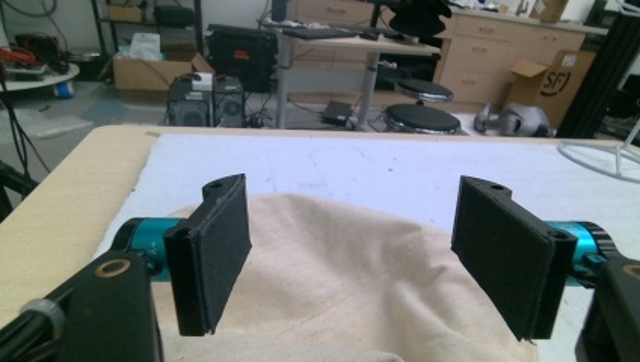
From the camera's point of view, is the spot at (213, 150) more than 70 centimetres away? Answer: no
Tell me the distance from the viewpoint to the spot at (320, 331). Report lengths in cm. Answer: 18.8 centimetres from the camera.
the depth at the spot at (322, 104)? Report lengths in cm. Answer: It's about 286.8 centimetres away.
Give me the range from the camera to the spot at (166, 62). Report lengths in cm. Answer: 230.3 centimetres, roughly.
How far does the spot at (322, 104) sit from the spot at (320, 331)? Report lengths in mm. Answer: Just about 2784 millimetres.
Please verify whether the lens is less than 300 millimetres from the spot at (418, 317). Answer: yes
